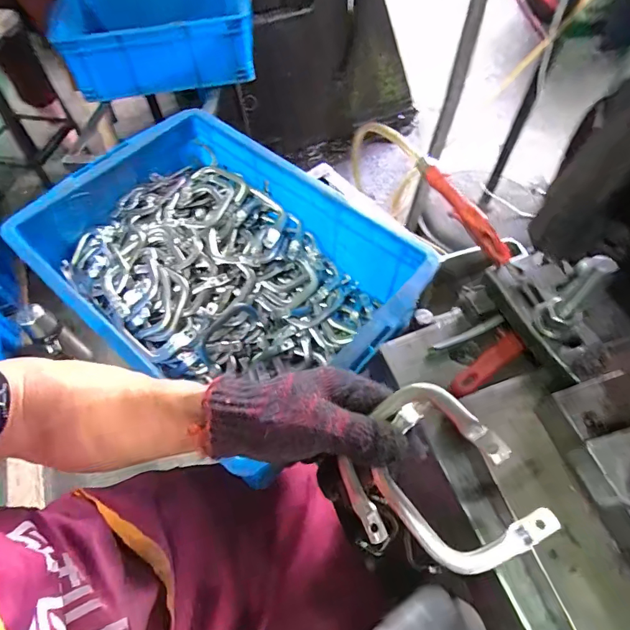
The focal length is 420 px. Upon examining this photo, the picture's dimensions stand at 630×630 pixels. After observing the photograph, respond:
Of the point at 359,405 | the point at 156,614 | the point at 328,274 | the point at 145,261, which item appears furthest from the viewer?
the point at 328,274

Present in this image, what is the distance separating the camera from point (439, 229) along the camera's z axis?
4.792 feet

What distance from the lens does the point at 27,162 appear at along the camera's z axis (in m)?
1.627

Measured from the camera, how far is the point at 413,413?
0.299 meters

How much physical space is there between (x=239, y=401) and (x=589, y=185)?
414mm

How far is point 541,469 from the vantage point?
35.9 centimetres

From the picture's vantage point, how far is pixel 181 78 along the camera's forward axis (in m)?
1.102

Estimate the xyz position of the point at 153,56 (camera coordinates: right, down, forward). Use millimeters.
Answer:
(-414, -662, 1042)

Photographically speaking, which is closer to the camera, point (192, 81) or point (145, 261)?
point (145, 261)

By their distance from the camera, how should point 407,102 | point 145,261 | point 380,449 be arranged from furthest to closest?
1. point 407,102
2. point 145,261
3. point 380,449

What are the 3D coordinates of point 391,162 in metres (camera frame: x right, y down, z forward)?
(0.316, -0.633, 1.727)

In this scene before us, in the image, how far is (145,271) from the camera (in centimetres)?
58.5

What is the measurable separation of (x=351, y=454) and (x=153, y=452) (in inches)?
6.53

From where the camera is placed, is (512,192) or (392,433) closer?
(392,433)

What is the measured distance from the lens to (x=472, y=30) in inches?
33.70

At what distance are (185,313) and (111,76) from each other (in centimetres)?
89.5

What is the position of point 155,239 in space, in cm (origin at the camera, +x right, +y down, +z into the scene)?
(-23.7, -11.3, 60.6)

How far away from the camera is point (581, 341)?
384 millimetres

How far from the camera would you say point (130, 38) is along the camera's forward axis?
38.99 inches

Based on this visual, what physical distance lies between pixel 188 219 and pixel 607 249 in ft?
1.825

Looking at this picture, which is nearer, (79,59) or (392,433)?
(392,433)

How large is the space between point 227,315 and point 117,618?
13.53 inches

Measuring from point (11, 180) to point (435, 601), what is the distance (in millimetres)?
2025
